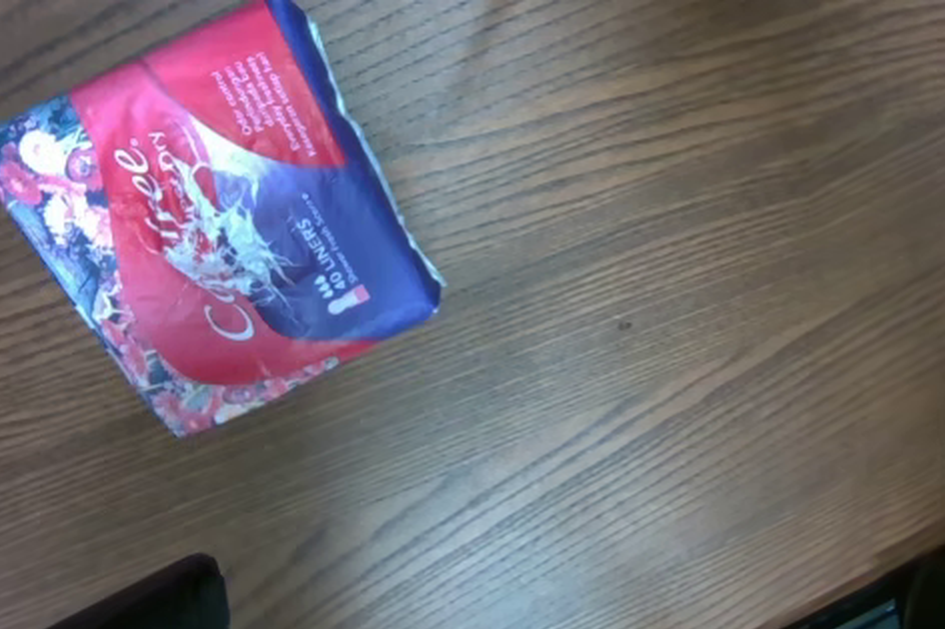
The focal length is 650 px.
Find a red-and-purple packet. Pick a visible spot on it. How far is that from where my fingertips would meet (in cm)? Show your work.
Where the fingertips would meet: pixel (547, 592), depth ≈ 9.5 cm
Red-and-purple packet: pixel (189, 187), depth ≈ 22.9 cm
Forward = object depth - fingertip depth = 22.9 - 9.5 = 13.4 cm
Right of the fingertips ≈ -12.9 cm
Down from the fingertips ≈ -9.6 cm
Distance = √(forward² + right² + down²) = √(13.4² + (-12.9)² + (-9.6)²) = 20.9 cm
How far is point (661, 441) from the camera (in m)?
0.38
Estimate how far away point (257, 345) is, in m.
0.25
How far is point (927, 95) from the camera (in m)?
0.36
